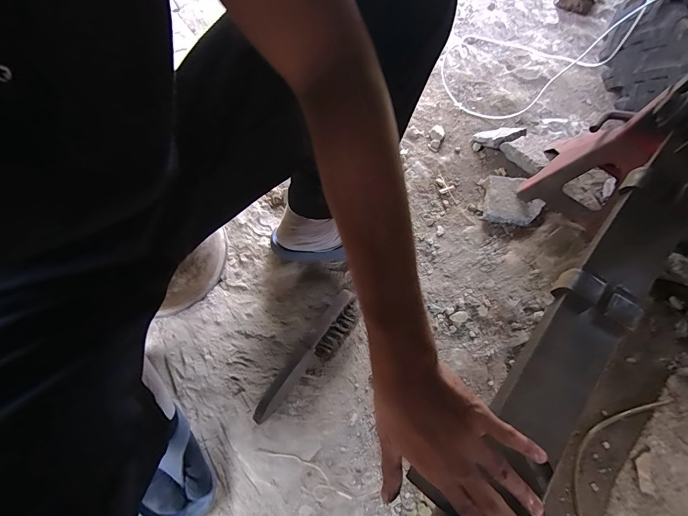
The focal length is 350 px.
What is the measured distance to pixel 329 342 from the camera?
0.545 metres

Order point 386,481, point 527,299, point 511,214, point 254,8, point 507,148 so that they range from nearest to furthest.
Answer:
point 254,8 → point 386,481 → point 527,299 → point 511,214 → point 507,148

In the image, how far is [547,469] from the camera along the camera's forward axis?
1.000ft

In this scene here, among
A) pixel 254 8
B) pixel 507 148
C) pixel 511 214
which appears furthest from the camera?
pixel 507 148

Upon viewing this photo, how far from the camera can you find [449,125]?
849 mm

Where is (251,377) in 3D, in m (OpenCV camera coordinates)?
(-0.148, 0.190, 0.563)

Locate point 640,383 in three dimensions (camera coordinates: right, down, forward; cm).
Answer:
(48.4, 20.4, 57.8)

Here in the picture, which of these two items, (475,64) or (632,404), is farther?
(475,64)

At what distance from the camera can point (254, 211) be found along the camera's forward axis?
691 millimetres

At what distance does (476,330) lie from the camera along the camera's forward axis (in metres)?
0.607

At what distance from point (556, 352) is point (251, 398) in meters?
0.424

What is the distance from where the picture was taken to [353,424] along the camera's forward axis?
536 millimetres

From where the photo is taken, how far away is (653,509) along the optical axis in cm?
50.6

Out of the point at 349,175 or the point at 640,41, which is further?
the point at 640,41

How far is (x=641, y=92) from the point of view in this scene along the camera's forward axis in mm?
761

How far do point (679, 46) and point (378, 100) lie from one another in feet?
2.627

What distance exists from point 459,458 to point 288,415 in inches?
12.63

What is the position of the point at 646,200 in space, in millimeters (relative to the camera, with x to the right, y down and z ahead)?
(319, -61, 374)

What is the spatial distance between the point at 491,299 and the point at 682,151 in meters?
0.331

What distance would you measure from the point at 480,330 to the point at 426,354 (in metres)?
0.374

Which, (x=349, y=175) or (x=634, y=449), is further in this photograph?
(x=634, y=449)

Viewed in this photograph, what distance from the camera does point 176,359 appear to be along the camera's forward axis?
57.7cm

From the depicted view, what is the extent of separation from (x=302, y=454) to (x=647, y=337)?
606 millimetres
